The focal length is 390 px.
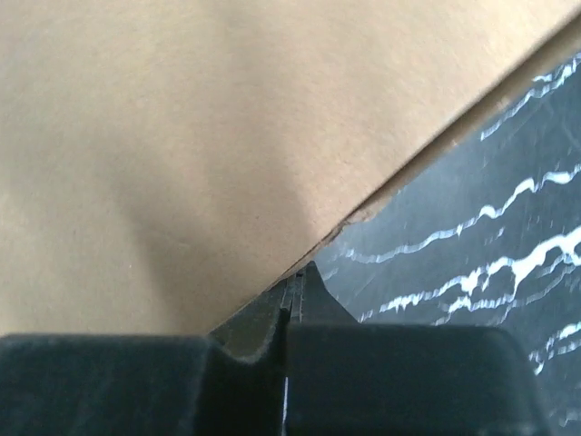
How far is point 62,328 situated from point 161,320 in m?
0.03

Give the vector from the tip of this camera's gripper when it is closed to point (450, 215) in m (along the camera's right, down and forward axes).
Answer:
(0.073, -0.020, 0.032)

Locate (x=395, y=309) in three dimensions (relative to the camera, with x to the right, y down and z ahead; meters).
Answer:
(0.052, 0.045, 0.189)

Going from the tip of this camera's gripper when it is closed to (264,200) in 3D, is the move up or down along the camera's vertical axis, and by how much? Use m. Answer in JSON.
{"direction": "up", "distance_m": 0.025}

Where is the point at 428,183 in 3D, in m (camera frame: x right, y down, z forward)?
(0.064, -0.016, 0.177)

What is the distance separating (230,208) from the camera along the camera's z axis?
127 millimetres

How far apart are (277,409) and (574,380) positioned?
229mm

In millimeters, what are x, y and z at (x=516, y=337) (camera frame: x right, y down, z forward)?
(121, 64, 201)

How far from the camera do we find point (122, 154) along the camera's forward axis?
12.4cm

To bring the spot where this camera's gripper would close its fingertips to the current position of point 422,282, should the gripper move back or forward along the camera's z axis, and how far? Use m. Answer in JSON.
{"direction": "forward", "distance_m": 0.038}

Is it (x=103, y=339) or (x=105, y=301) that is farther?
(x=105, y=301)

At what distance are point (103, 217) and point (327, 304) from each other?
0.08m

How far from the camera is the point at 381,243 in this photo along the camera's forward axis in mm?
181

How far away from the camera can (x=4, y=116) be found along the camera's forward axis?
12.2cm

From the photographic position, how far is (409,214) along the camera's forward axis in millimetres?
179

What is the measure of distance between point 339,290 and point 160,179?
97mm

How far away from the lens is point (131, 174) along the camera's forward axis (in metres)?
0.12

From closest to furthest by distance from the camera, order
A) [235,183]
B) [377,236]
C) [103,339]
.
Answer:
1. [103,339]
2. [235,183]
3. [377,236]

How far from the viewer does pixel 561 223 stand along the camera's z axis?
189 millimetres

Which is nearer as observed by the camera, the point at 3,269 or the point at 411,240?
the point at 3,269

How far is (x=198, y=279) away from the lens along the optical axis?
13.1cm

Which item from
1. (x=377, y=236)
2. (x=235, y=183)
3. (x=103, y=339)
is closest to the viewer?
(x=103, y=339)

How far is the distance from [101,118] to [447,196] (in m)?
0.14

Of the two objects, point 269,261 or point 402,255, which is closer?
point 269,261

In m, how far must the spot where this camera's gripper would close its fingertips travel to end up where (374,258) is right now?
0.05

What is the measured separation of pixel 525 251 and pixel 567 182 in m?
0.04

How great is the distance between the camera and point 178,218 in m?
0.13
